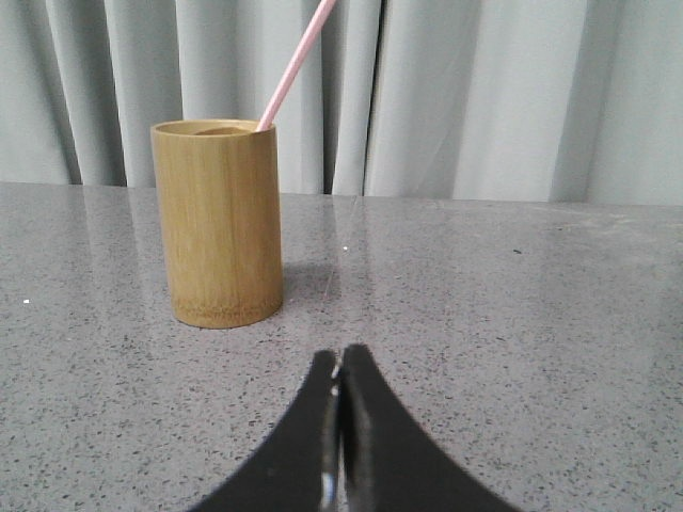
to point at the pink chopstick how must the gripper move in left right and up down
A: left 0.8 inches, down 3.1 inches
B: right 0.8 inches, down 3.1 inches
C: left 0.8 inches, up 3.1 inches
D: right 0.8 inches, up 3.1 inches
=> C
By how much should the gripper move forward to bring its tips level with the pink chopstick?
A: 10.8 inches
B: 5.8 inches
=> A
